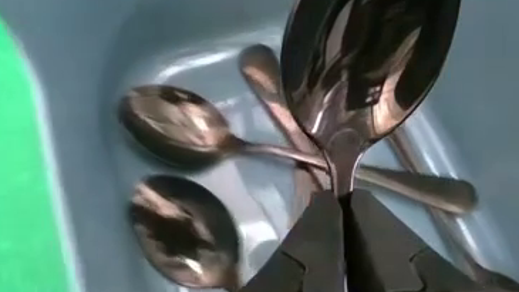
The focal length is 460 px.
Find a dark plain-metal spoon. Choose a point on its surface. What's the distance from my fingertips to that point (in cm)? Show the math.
Where the fingertips would meet: pixel (330, 215), depth ≈ 10.9 cm
Dark plain-metal spoon: pixel (184, 224), depth ≈ 19.8 cm
Forward = object depth - fingertip depth = 19.8 - 10.9 = 8.9 cm
Right of the fingertips ≈ -5.4 cm
Down from the fingertips ≈ 1.9 cm
Distance = sqrt(forward^2 + right^2 + down^2) = sqrt(8.9^2 + (-5.4)^2 + 1.9^2) = 10.6 cm
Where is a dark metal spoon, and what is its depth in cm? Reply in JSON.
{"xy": [373, 17], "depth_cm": 10.5}
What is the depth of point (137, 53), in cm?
22.2
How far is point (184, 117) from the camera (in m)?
0.216
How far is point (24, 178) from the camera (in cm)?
21.3
